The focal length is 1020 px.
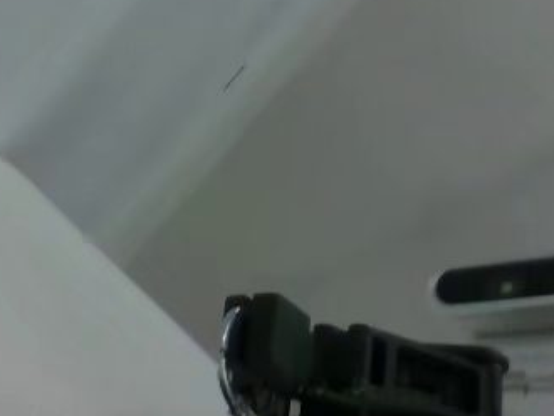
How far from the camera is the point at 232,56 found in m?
1.137

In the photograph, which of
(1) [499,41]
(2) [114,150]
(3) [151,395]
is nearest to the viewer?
(3) [151,395]

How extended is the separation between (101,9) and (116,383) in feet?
0.913

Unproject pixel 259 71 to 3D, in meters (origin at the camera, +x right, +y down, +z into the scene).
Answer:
(-0.022, -0.174, 1.301)

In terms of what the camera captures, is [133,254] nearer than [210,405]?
No

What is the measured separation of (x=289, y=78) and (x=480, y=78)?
27.1cm

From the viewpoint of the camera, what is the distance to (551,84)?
150.6 centimetres

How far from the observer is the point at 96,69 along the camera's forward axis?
0.837m

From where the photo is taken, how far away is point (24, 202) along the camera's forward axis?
31.85 inches

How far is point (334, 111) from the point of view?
4.973 ft

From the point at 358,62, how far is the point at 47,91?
0.778 m

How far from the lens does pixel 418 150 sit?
5.012ft

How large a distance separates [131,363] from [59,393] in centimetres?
11.7

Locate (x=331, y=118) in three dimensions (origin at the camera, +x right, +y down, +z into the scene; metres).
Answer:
(0.079, -0.132, 1.518)

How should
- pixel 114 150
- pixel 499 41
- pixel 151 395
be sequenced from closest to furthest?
pixel 151 395 → pixel 114 150 → pixel 499 41

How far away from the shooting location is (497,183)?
1.537 metres

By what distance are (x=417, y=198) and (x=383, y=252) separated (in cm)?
9.5

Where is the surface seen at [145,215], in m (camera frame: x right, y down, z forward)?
(-0.181, 0.010, 1.397)

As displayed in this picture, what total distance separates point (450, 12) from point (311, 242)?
0.387 metres

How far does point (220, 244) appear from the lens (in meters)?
1.558

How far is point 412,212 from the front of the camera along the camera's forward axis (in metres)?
1.546

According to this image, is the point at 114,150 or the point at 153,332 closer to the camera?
the point at 153,332
